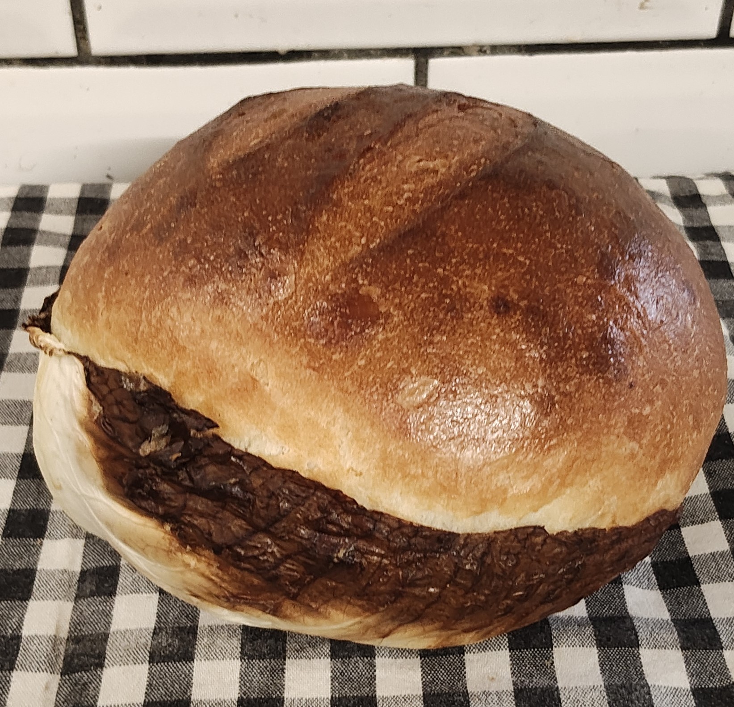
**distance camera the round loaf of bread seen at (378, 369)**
The range from the camera to the round loaf of bread seen at (378, 369) is 42.6 centimetres.

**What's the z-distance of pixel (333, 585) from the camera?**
In this image, the depth of pixel (333, 585) is roughly 44.8 centimetres.

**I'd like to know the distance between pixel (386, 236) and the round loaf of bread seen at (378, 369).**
Pixel (386, 236) and the round loaf of bread seen at (378, 369) sit about 5.0 centimetres from each other.

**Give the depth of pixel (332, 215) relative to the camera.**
The camera depth at pixel (332, 215) is 44.8 centimetres.

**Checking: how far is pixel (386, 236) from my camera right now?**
The distance between the camera and pixel (386, 236) comes out to 44.4 centimetres.

